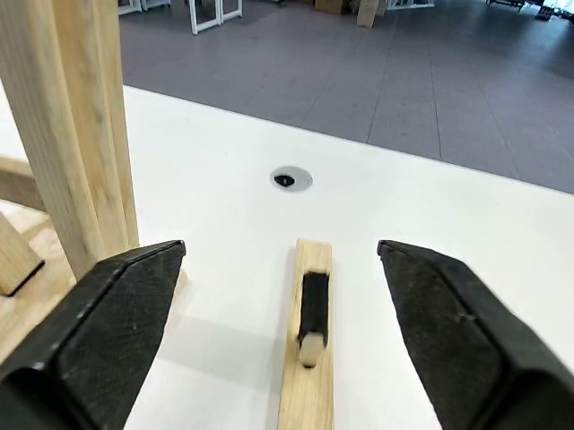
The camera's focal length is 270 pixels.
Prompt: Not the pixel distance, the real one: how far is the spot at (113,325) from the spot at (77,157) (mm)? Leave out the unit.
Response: 78

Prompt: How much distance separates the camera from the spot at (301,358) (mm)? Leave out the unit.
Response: 198

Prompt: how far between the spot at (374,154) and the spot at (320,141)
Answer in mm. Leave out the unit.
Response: 86

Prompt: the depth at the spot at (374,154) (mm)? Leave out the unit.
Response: 420

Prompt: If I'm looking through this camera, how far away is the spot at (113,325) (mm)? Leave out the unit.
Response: 63

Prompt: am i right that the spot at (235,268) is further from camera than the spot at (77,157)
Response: Yes

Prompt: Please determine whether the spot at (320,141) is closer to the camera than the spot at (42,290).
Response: No

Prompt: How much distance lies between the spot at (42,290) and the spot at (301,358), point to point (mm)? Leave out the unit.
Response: 225

